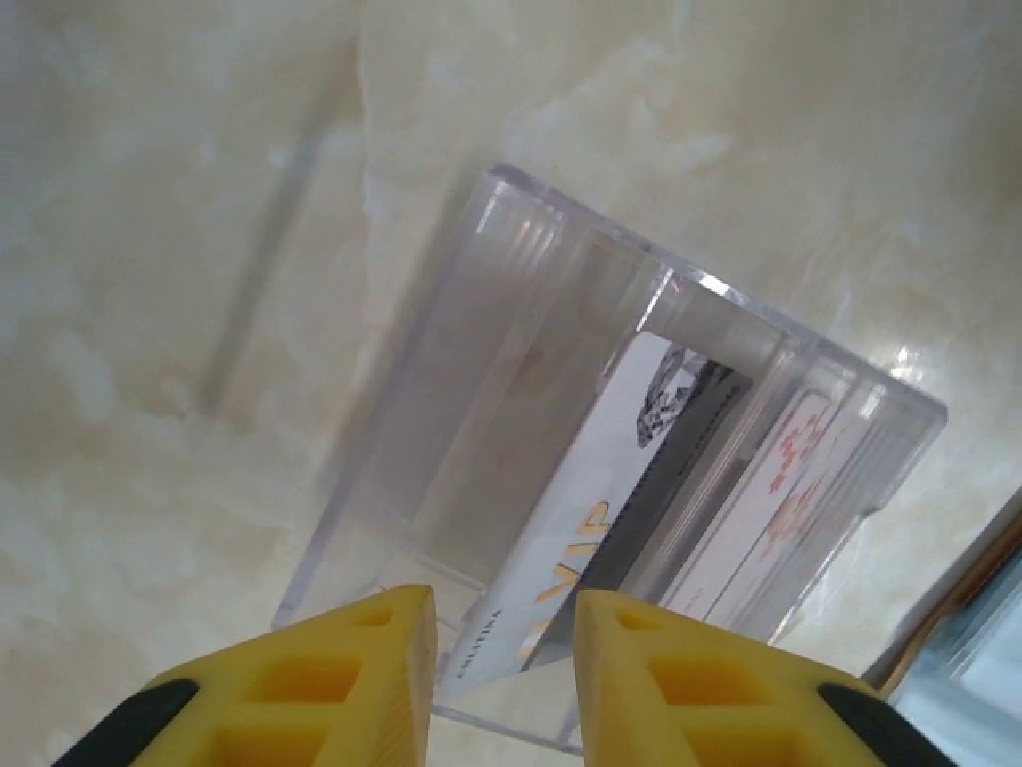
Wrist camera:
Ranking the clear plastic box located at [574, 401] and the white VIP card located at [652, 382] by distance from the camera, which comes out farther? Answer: clear plastic box
